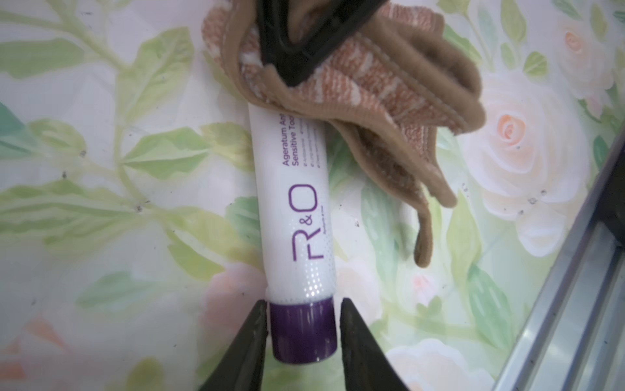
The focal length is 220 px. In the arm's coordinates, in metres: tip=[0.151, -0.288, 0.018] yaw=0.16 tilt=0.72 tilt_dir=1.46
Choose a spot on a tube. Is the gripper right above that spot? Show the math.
Tube: pixel (287, 137)
Where the gripper would land: (308, 315)
Offset right in the image ≈ -0.012 m
Offset up in the image ≈ 0.072 m
Image right, in the arm's axes = (cos(yaw), sin(yaw)) = (cos(0.16), sin(0.16)) = (0.987, 0.159)
Image up, in the arm's axes = (-sin(yaw), cos(yaw)) = (-0.159, 0.987)
Move = offset right · image right + offset up · image up = -0.012 · (0.987, 0.159) + 0.072 · (-0.159, 0.987) = (-0.023, 0.069) m
Target = tip + move = (0.151, -0.288) + (-0.023, 0.069) = (0.128, -0.219) m
Length of the move = √((-0.023)² + 0.069²) = 0.073 m
Lined up (within 0.02 m)? 0.073 ≥ 0.02, so no
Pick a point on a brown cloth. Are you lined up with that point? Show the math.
Brown cloth: pixel (395, 84)
Where the gripper would land: (308, 315)
Offset right in the image ≈ 0.023 m
Offset up in the image ≈ 0.079 m
Image right, in the arm's axes = (cos(yaw), sin(yaw)) = (cos(0.16), sin(0.16)) = (0.987, 0.159)
Image up, in the arm's axes = (-sin(yaw), cos(yaw)) = (-0.159, 0.987)
Move = offset right · image right + offset up · image up = 0.023 · (0.987, 0.159) + 0.079 · (-0.159, 0.987) = (0.010, 0.082) m
Target = tip + move = (0.151, -0.288) + (0.010, 0.082) = (0.161, -0.206) m
Length of the move = √(0.010² + 0.082²) = 0.083 m
Lined up (within 0.02 m)? 0.083 ≥ 0.02, so no
